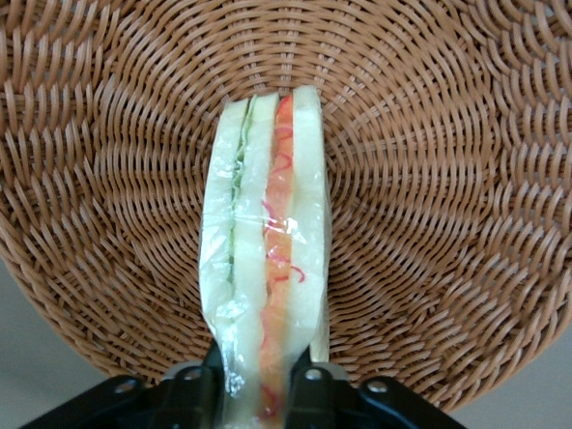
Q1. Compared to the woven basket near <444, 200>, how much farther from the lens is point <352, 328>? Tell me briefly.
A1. Looks like 1.2 inches.

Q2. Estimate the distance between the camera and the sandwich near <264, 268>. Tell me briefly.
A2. Somewhere near 5.2 inches.

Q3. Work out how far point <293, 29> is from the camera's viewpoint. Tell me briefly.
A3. Depth: 7.0 inches.

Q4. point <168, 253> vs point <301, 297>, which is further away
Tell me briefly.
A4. Point <168, 253> is more distant.

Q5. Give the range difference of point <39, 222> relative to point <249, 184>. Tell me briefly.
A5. 2.0 inches behind.

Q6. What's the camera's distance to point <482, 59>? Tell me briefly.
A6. Maybe 6.9 inches.

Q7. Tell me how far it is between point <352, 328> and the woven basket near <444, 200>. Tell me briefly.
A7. approx 3.7 inches

